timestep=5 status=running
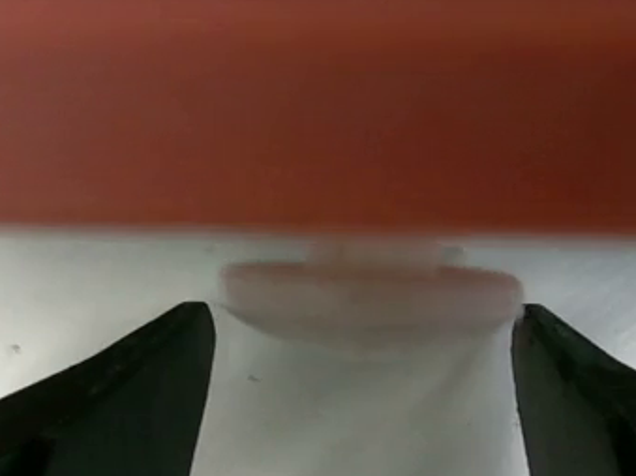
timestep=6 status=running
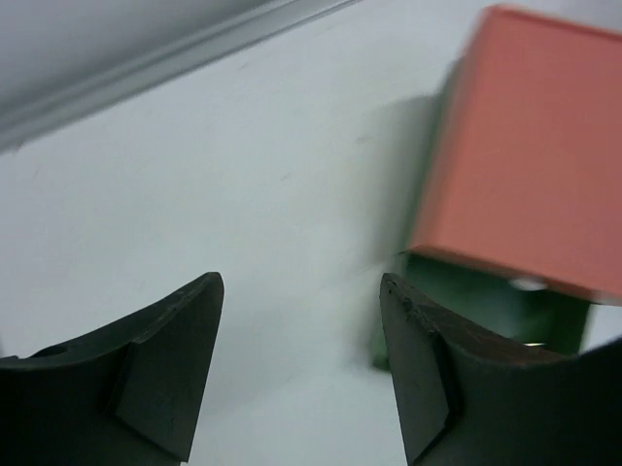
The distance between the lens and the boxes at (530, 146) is 11.4 in.
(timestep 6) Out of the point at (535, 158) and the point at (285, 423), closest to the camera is the point at (535, 158).
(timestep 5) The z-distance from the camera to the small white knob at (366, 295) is 6.5 in.
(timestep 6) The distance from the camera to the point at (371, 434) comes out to 15.8 in.
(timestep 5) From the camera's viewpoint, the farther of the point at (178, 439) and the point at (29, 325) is the point at (29, 325).
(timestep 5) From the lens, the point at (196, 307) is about 5.8 in away.
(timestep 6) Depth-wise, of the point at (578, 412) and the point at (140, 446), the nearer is the point at (578, 412).
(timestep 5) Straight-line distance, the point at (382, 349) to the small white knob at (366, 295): 0.5 in.
